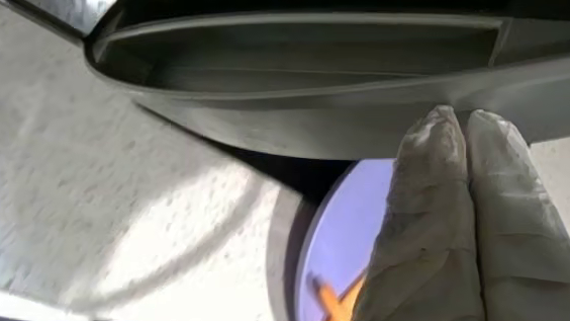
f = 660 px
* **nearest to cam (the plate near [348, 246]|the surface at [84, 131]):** the surface at [84, 131]
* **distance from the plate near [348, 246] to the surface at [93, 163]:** 6.6 inches
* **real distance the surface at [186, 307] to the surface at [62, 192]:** 3.6 inches
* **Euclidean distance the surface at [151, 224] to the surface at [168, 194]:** 0.7 inches
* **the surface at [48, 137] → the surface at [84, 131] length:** 0.6 inches
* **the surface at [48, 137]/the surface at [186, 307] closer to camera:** the surface at [48, 137]
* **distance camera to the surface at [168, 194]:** 13.9 inches
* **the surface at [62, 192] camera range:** 12.7 inches
